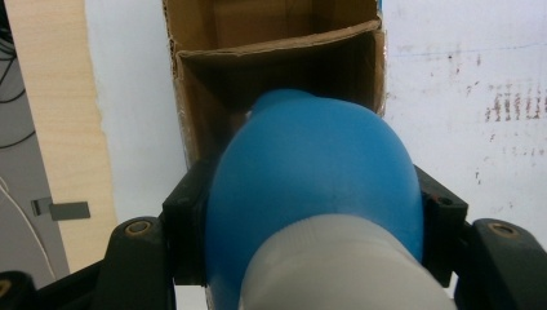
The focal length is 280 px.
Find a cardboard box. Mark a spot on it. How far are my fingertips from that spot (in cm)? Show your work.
Where the fingertips would meet: at (297, 174), depth ≈ 11.4 cm
Cardboard box: at (253, 47), depth ≈ 13.3 cm
Forward = object depth − fingertip depth = 13.3 − 11.4 = 1.9 cm
Right of the fingertips ≈ -1.9 cm
Down from the fingertips ≈ -5.9 cm
Total distance = √(forward² + right² + down²) = √(1.9² + (-1.9)² + (-5.9)²) = 6.5 cm
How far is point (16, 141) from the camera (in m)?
0.959
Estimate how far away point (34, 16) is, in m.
0.292
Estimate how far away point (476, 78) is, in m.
0.299
